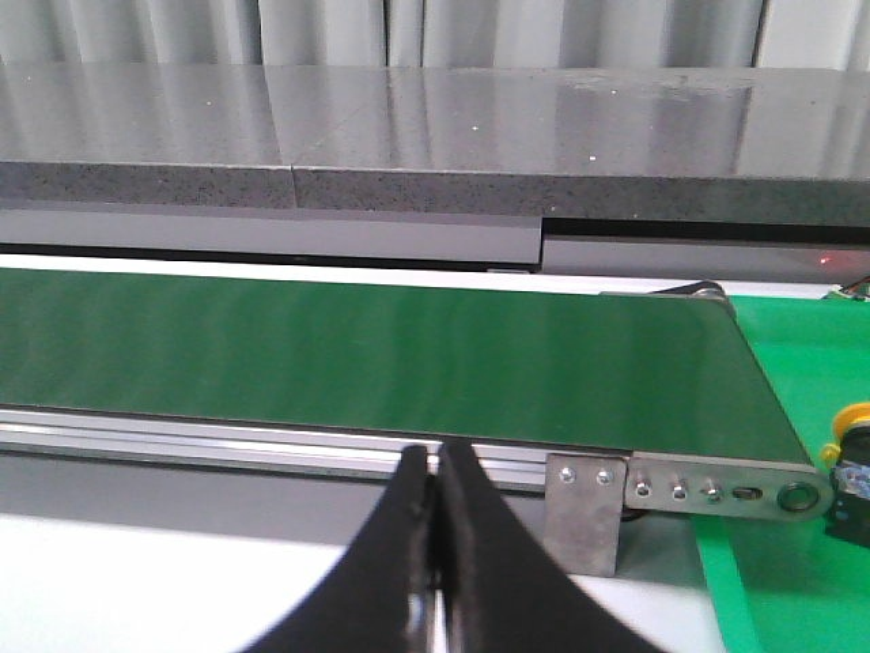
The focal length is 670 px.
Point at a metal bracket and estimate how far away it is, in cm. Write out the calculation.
Pixel: (585, 489)
Endpoints: (546, 512), (621, 517)
Size in pixels = sqrt((621 - 546)**2 + (517 - 512)**2) = 75 px
True size ~ 3.3 cm
Distance = focal length * true size / size in pixels = 670 * 3.3 / 75 = 29.5 cm
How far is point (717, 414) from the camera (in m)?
0.312
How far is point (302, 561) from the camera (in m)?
0.331
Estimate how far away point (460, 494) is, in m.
0.093
